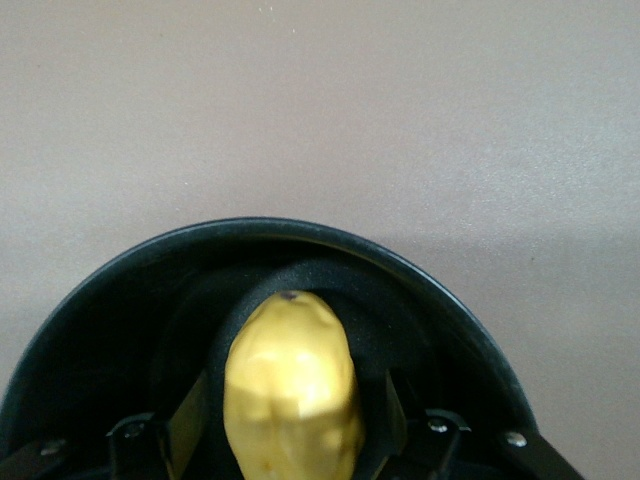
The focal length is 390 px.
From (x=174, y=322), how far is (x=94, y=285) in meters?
0.080

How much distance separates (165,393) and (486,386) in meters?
0.152

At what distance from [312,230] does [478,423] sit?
0.099m

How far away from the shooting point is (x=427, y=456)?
9.4 cm

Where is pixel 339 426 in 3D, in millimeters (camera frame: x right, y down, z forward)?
(6, 68, 143)

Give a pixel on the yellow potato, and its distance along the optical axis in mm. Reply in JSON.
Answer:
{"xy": [292, 384], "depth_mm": 139}

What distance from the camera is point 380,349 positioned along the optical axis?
191 millimetres

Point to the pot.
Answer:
(301, 245)

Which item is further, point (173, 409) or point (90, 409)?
point (90, 409)

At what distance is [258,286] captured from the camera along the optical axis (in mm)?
196

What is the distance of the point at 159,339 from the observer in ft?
0.627

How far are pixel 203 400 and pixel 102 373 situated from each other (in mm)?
46

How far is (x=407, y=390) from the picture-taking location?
0.134 meters

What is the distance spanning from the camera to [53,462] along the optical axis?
0.095 m

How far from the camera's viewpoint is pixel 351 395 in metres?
0.150

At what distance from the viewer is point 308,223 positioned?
11.3 centimetres

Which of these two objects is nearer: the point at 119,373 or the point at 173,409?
the point at 173,409

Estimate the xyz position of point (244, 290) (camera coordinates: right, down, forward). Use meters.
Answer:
(-0.040, 0.025, 0.197)

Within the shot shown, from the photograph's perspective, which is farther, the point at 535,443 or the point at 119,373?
the point at 119,373
